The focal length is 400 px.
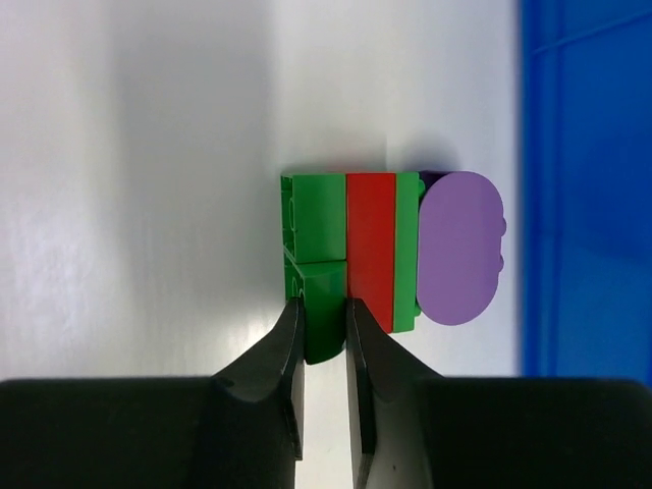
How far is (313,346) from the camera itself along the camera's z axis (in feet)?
0.444

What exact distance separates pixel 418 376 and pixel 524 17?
175 mm

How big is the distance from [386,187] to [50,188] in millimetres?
124

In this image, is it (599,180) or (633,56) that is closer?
(633,56)

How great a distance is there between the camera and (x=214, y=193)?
6.35 inches

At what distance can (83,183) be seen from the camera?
0.149 m

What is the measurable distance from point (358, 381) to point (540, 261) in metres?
0.148

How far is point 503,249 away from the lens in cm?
20.0

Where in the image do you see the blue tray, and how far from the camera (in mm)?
(591, 204), 162 mm

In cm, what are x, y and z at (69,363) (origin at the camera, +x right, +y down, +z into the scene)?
(-10.7, 4.6, 16.1)

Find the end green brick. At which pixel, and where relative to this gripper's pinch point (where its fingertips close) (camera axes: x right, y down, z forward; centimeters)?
(323, 289), offset (-0.1, -0.8, -1.2)

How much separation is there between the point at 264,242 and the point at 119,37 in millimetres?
92

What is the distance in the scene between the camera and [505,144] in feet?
0.619

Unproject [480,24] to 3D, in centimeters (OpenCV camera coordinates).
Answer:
(6.4, -9.8, 17.3)

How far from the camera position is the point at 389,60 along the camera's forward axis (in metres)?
0.167

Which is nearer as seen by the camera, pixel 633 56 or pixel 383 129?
pixel 633 56

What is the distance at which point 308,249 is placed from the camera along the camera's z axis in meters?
0.143

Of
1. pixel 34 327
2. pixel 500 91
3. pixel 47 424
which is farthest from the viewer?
pixel 500 91

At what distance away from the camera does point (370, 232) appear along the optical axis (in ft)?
0.486
